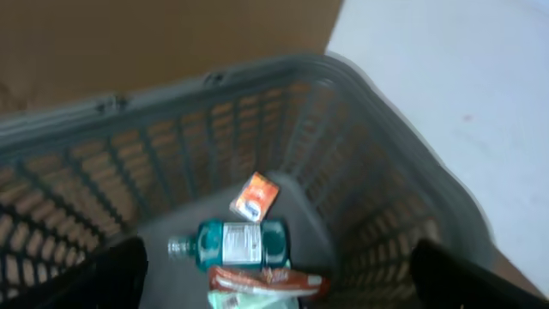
Input: What's the along-axis gap between the gripper tips and the small orange tissue packet at (250,205)?
Output: 12.0 in
Input: Is the fingertip distance to the blue mouthwash bottle shorter than 6.4 in? Reply YES or NO.
Output: NO
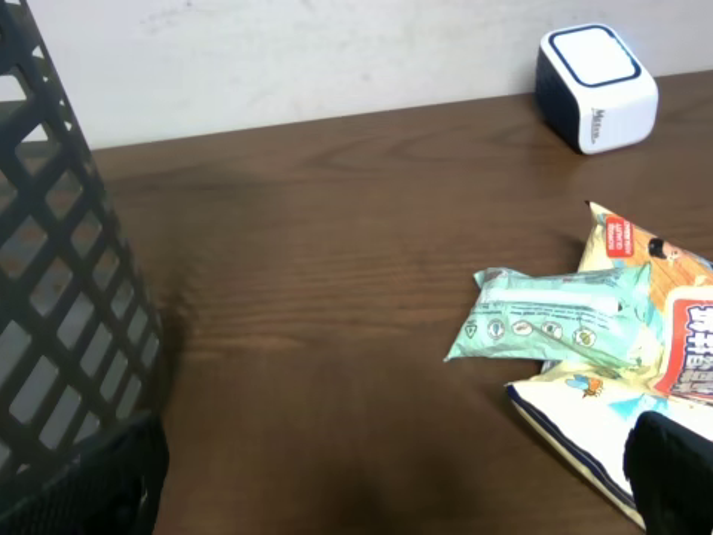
Input: What's the along-axis gap between the gripper tips and the green packet at (572,317)?
Output: 6.7 in
Input: Is the fingertip distance to the snack bag at (704,385) shorter than 4.7 in? Reply YES or NO.
Output: NO
